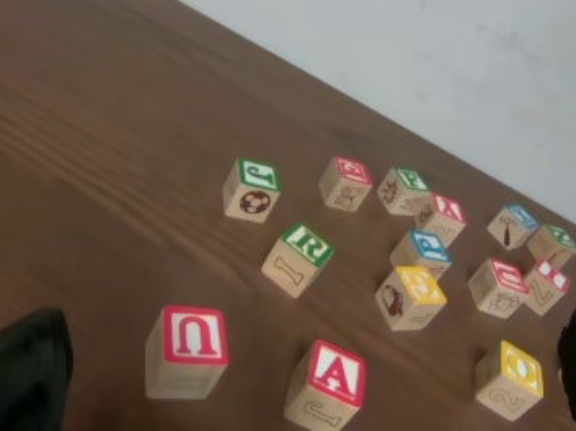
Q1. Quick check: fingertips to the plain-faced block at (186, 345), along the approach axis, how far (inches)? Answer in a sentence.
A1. Looking down the gripper's axis, the fingertips are behind the plain-faced block at (186, 345) by 4.2 in.

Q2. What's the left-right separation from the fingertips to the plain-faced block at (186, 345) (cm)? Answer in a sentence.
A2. The lateral move that lines the hand up with the plain-faced block at (186, 345) is 5.6 cm left.

